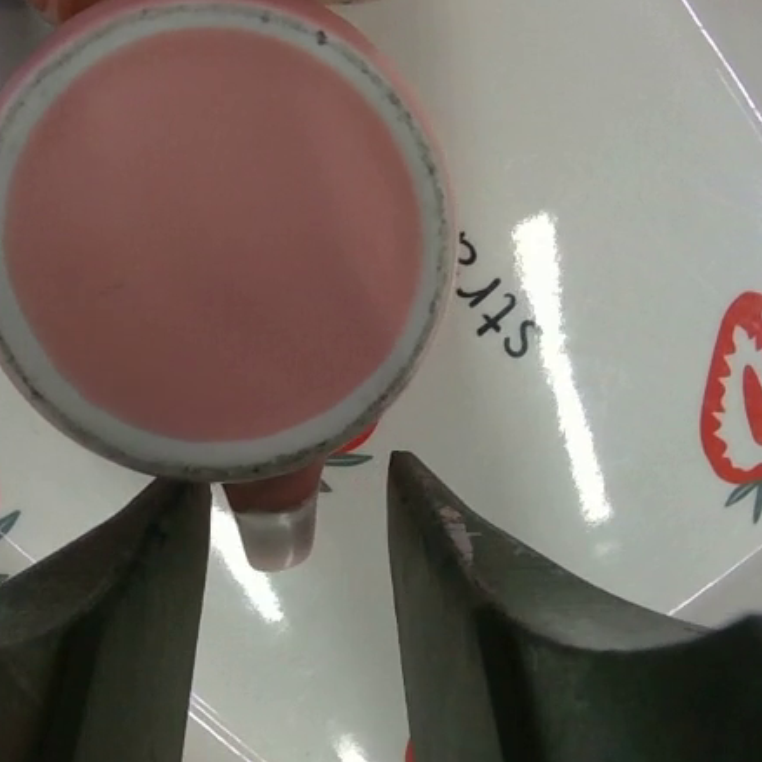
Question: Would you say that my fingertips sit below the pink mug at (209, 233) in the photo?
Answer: yes

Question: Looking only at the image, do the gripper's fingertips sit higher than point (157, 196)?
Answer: no

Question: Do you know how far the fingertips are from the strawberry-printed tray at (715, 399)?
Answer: 13.6 centimetres

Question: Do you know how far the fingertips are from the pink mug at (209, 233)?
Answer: 7.2 centimetres

